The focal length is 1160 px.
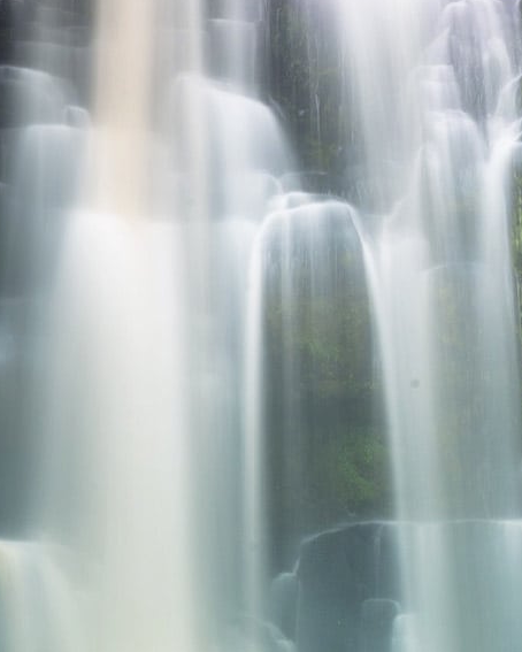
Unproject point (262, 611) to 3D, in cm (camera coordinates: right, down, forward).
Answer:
(2, 284, 1191)

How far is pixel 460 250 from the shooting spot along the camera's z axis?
44.8 feet

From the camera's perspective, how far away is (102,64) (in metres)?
15.3

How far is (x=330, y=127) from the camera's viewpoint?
49.4ft

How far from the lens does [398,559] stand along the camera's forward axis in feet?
39.7

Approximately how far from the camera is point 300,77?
15.5m

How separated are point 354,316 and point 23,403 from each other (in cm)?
378

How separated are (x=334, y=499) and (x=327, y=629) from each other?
1.46 meters

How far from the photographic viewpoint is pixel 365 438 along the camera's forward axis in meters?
12.9

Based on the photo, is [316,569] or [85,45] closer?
[316,569]

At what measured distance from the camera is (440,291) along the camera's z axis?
13395mm

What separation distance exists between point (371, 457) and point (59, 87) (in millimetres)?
6284

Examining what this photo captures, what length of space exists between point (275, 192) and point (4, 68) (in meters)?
3.94

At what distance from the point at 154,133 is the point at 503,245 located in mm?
4612

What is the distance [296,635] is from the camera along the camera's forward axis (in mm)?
11805

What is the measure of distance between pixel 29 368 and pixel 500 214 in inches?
227

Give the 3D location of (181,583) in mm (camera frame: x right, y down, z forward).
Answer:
(-793, 2535, 11754)

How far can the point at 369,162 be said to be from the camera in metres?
14.7

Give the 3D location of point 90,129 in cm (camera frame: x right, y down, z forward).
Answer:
(-217, -250, 1453)

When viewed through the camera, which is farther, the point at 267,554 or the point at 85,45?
the point at 85,45

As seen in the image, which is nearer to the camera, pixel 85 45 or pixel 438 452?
pixel 438 452
